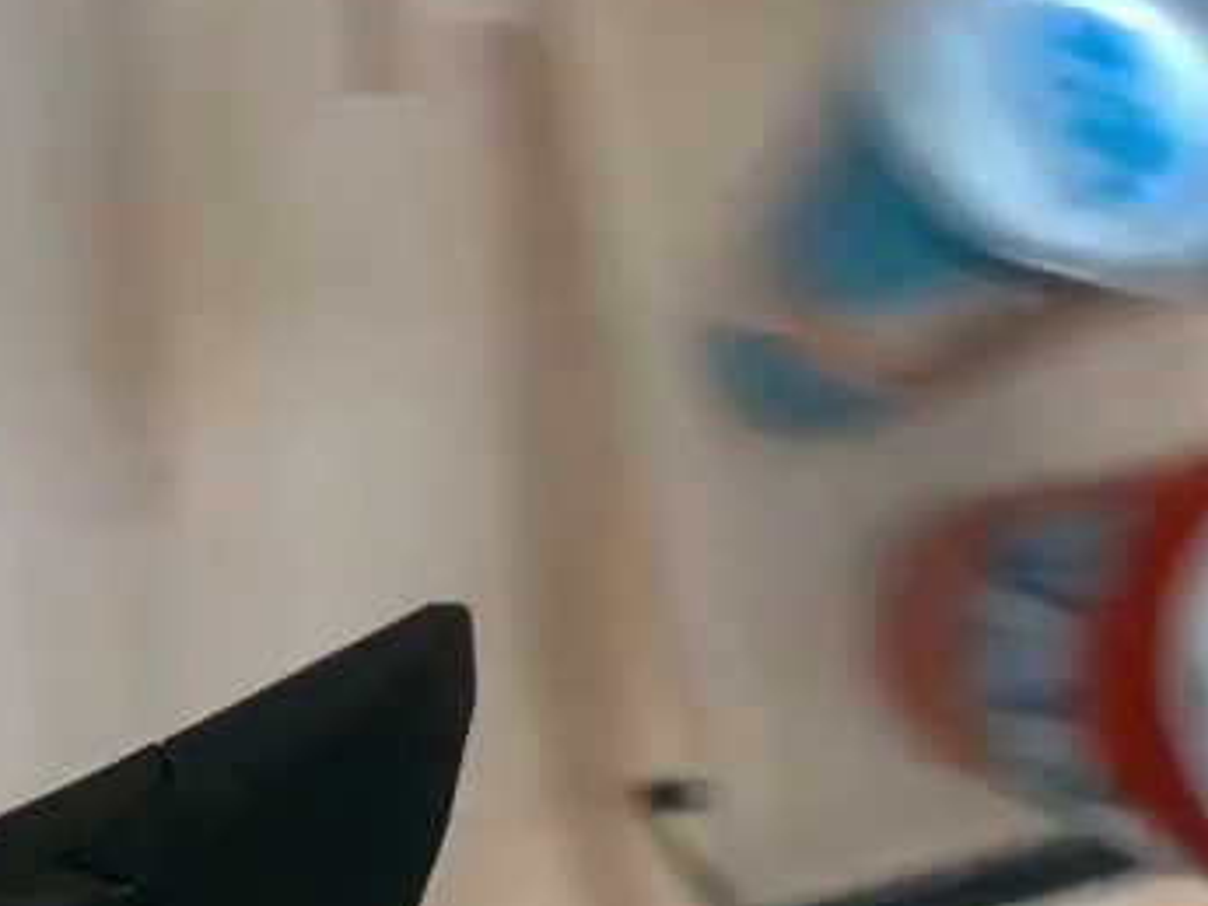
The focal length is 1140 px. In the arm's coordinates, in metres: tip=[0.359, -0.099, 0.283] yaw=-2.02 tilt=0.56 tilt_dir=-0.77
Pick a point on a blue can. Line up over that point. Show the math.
Blue can: at (1080, 96)
Going straight down, the gripper lands at: (674, 637)
Gap right in the image ≈ 0.029 m
Gap up in the image ≈ 0.063 m
Image right, in the arm's axes = (cos(yaw), sin(yaw)) = (cos(-2.02), sin(-2.02)) = (-0.434, -0.901)
Image up, in the arm's axes = (-sin(yaw), cos(yaw)) = (0.901, -0.434)
Move = gap right * image right + gap up * image up = 0.029 * (-0.434, -0.901) + 0.063 * (0.901, -0.434) = (0.044, -0.053) m
New position = tip + move = (0.359, -0.099) + (0.044, -0.053) = (0.403, -0.152) m
Distance to move = sqrt(0.044^2 + (-0.053)^2) = 0.069 m
Lined up before moving (within 0.02 m)? 0.069 >= 0.02, so no
